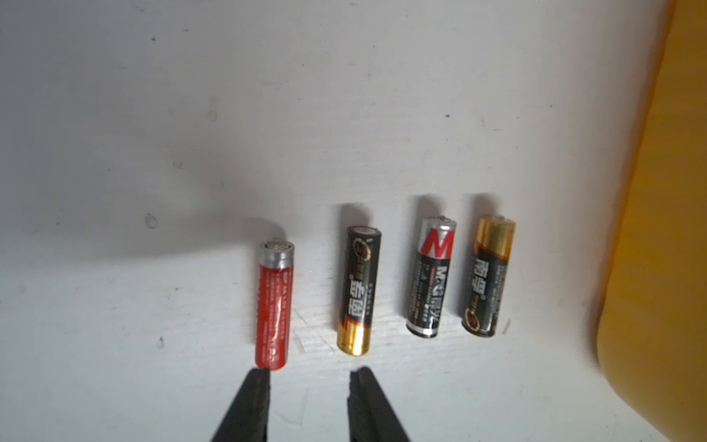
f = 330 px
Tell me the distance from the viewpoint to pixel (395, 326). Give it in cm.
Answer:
15.7 cm from the camera.
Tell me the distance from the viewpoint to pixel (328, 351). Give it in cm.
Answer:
15.1 cm from the camera.
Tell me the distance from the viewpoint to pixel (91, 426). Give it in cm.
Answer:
12.9 cm from the camera.
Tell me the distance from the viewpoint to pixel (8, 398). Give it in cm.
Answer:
11.7 cm from the camera.
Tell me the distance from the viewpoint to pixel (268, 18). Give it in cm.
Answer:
11.1 cm from the camera.
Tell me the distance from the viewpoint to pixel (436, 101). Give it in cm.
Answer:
13.6 cm from the camera.
